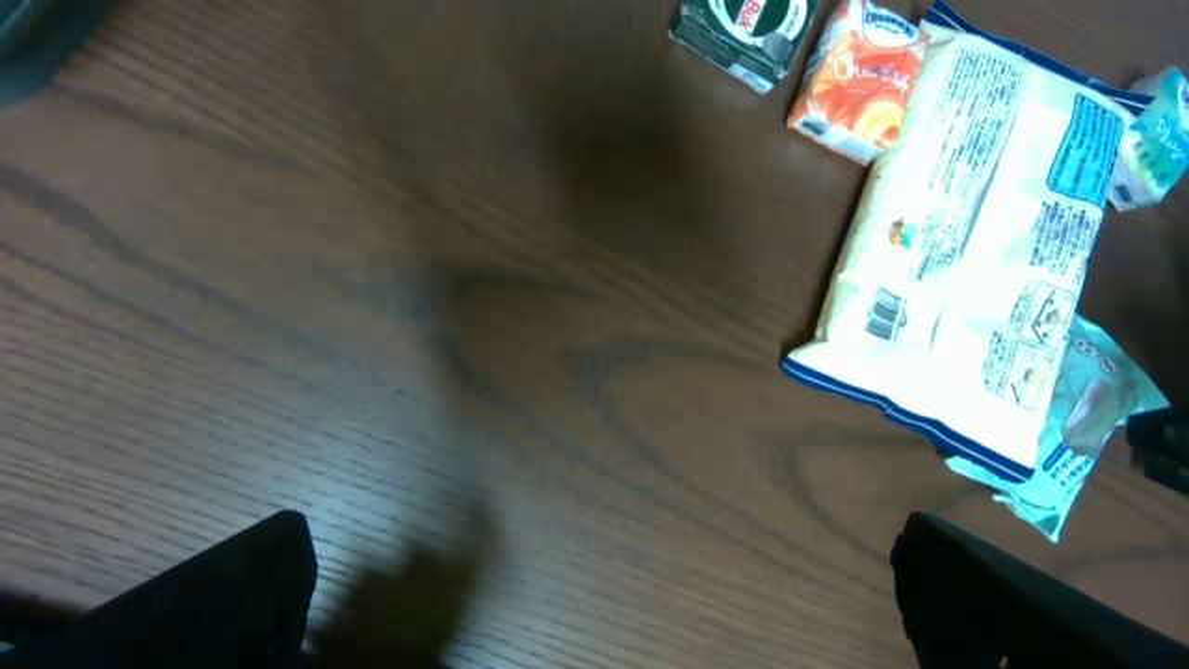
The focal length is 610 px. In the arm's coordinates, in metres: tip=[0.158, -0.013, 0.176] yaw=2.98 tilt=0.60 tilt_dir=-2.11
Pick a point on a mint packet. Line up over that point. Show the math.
Mint packet: pixel (1104, 391)
Spot straight below the gripper: (493, 444)
Offset right in the image ≈ 0.330 m
Offset up in the image ≈ 0.028 m
Image right, in the arm's axes = (cos(yaw), sin(yaw)) = (cos(2.98), sin(2.98)) = (-0.987, 0.161)
Image up, in the arm's axes = (-sin(yaw), cos(yaw)) = (-0.161, -0.987)
Move = offset right · image right + offset up · image up = 0.330 · (-0.987, 0.161) + 0.028 · (-0.161, -0.987) = (-0.330, 0.025) m
Goal = tip + move = (0.158, -0.013) + (-0.330, 0.025) = (-0.172, 0.012) m
Length of the move = √((-0.330)² + 0.025²) = 0.331 m
Lined up before moving (within 0.02 m)? 0.331 ≥ 0.02, so no
